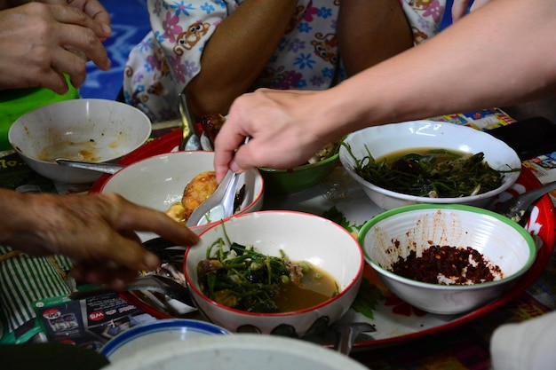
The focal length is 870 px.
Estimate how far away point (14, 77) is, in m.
0.962
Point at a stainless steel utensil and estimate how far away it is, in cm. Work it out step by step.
Pixel: (144, 285)
Endpoints: (69, 294), (186, 288)
Span in the image = √((186 - 69)² + (294 - 288)²) = 117 px
Actual span ≈ 9.8 cm
Distance from the camera = focal length · actual span / span in the image = 870 · 9.8 / 117 = 72.9 cm
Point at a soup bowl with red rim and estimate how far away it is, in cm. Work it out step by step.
Pixel: (296, 247)
Endpoints: (184, 272), (363, 263)
Span in the image = √((363 - 184)² + (272 - 263)²) = 179 px
Actual span ≈ 15.9 cm
Distance from the camera = focal length · actual span / span in the image = 870 · 15.9 / 179 = 77.3 cm
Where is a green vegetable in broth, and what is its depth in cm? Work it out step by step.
Pixel: (429, 173)
Endpoints: (354, 168), (511, 169)
Span in the image = √((511 - 354)² + (169 - 168)²) = 157 px
Actual span ≈ 16.0 cm
Distance from the camera = focal length · actual span / span in the image = 870 · 16.0 / 157 = 88.7 cm
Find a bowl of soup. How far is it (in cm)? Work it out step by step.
Pixel: (428, 163)
Endpoints: (339, 156), (520, 169)
Span in the image = √((520 - 339)² + (169 - 156)²) = 181 px
Actual span ≈ 19.0 cm
Distance from the camera = focal length · actual span / span in the image = 870 · 19.0 / 181 = 91.3 cm
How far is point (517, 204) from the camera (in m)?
0.825
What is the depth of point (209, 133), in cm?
95.1
